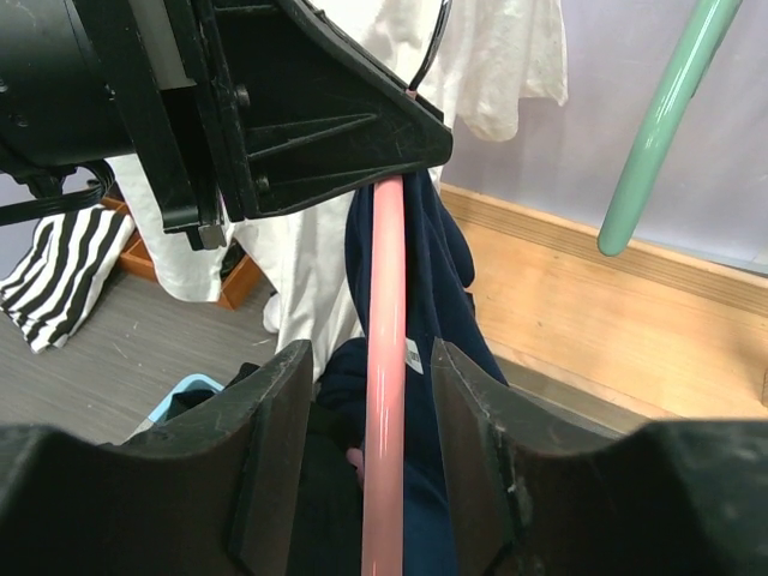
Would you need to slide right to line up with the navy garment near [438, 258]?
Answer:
yep
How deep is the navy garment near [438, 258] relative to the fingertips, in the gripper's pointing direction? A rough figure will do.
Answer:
approx. 0.07 meters
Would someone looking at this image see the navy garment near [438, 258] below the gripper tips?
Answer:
nope
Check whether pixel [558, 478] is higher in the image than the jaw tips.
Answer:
nope
